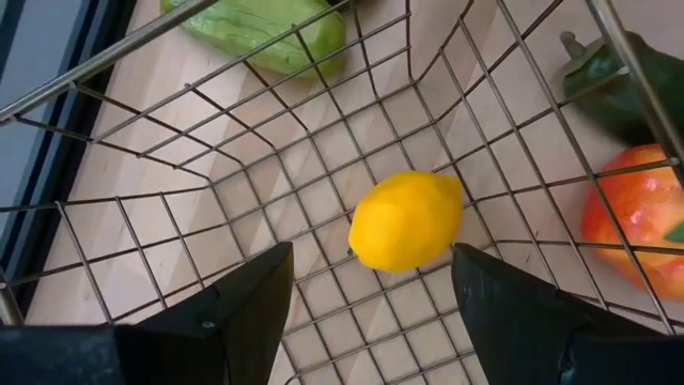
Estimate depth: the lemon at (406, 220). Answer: About 182 mm.
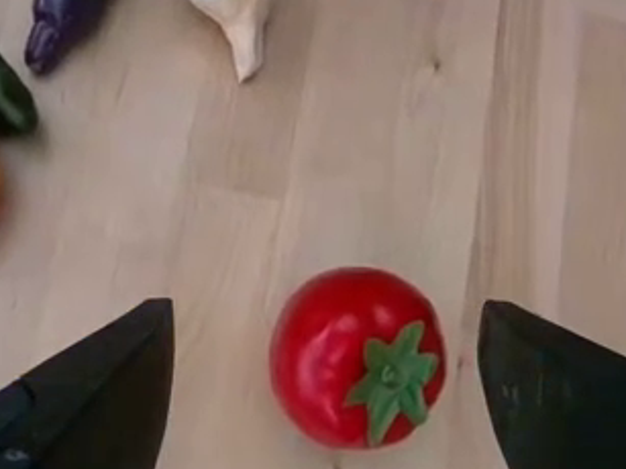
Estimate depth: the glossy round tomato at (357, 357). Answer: About 237 mm.
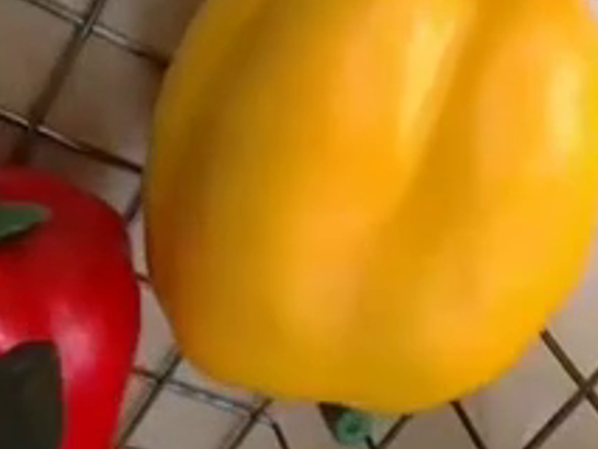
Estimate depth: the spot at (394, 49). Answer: About 130 mm.
